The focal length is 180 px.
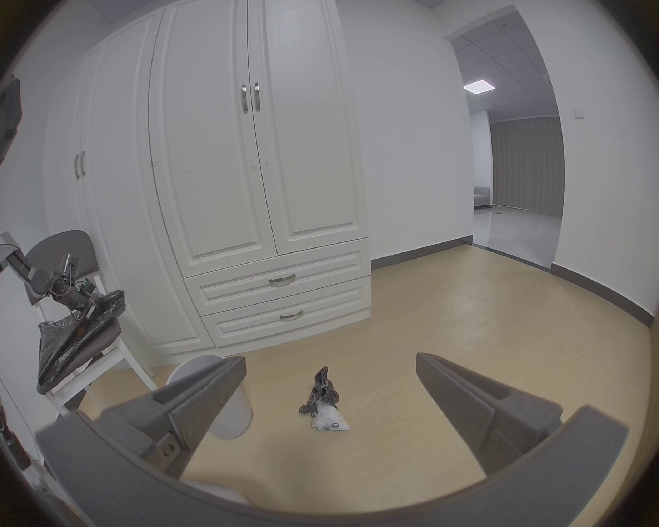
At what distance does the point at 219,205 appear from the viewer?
58.1 centimetres

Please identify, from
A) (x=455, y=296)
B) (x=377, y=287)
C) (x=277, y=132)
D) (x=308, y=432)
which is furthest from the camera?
(x=377, y=287)

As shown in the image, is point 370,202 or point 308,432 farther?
point 370,202

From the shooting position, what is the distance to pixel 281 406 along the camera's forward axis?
54.9 cm

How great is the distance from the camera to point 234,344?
30.53 inches

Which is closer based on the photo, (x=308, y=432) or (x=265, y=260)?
(x=308, y=432)

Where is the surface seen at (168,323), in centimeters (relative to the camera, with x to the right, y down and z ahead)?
(-72.5, 26.9, 63.8)

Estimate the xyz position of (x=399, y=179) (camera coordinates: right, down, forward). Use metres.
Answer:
(0.546, -0.656, 1.326)

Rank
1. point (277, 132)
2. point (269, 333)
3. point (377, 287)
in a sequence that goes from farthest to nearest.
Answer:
1. point (377, 287)
2. point (269, 333)
3. point (277, 132)

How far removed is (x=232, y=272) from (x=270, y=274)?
0.494ft

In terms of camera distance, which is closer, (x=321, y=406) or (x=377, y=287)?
(x=321, y=406)

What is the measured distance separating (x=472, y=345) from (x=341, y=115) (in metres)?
1.102

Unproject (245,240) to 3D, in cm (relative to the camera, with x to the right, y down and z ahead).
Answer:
(-31.2, -8.5, 65.1)

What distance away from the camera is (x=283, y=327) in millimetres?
820

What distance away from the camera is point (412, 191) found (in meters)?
1.397

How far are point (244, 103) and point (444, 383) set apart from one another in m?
0.823

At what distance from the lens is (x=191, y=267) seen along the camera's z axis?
2.007 feet

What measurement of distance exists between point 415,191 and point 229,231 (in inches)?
56.11

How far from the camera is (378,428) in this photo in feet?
1.455

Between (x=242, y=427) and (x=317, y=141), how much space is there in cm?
102.7

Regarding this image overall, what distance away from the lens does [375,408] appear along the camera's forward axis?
0.510 m

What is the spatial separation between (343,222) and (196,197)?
568 mm

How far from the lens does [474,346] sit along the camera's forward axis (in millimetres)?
652
